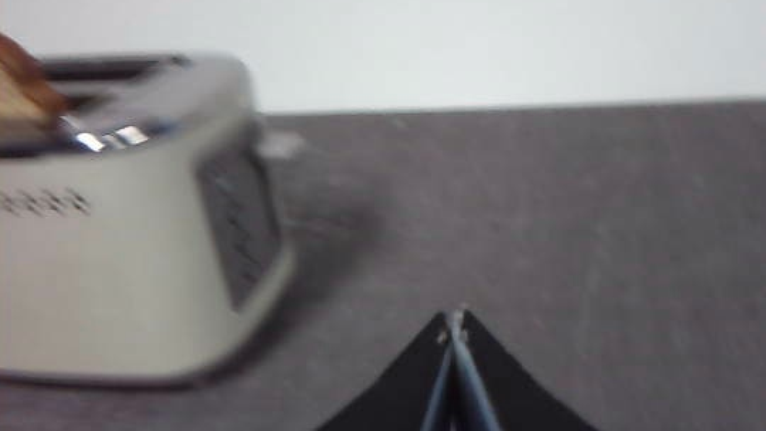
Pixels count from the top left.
The side-to-side move that centers the gripper on the toaster is 0.172 m left.
